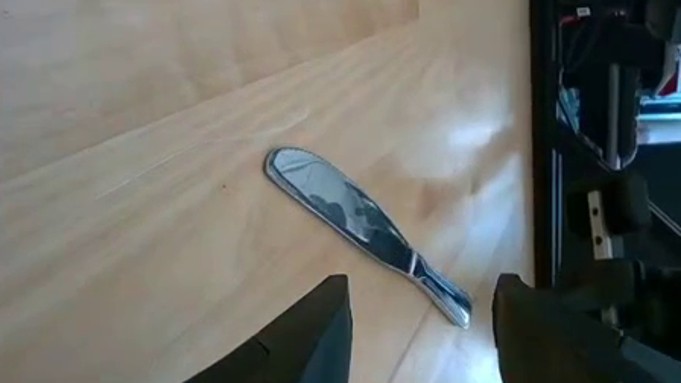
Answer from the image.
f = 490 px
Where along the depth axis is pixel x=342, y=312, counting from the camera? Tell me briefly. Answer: From the viewpoint of this photo, pixel x=342, y=312 is 9.1 centimeters away.
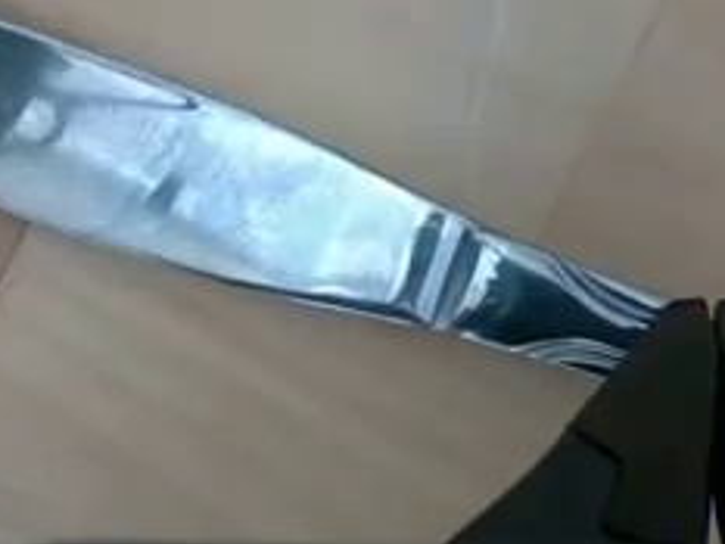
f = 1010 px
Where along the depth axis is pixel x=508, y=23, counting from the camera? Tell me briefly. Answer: From the viewpoint of this photo, pixel x=508, y=23 is 10.5 centimeters away.
